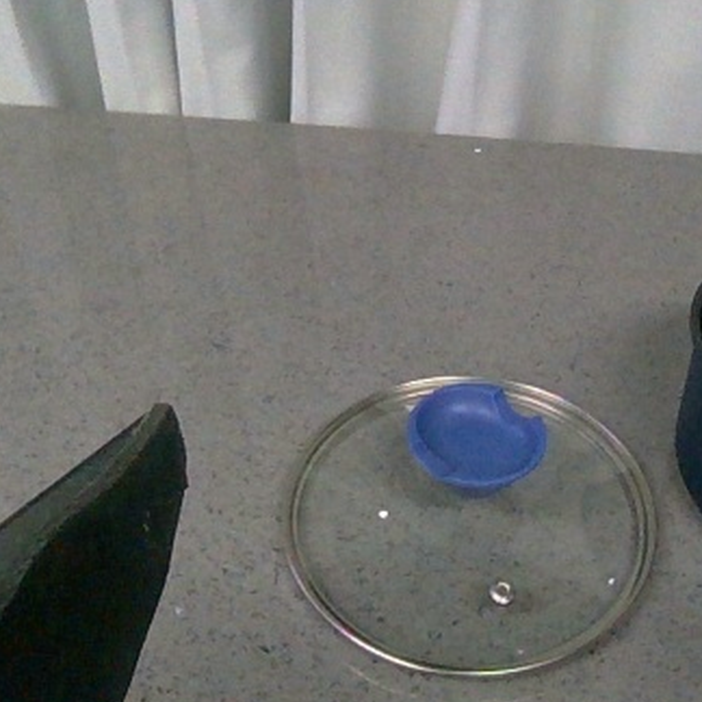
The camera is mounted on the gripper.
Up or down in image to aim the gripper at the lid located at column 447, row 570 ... down
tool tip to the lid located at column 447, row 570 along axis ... 179 mm
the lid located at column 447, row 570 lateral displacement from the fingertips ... left by 7 mm
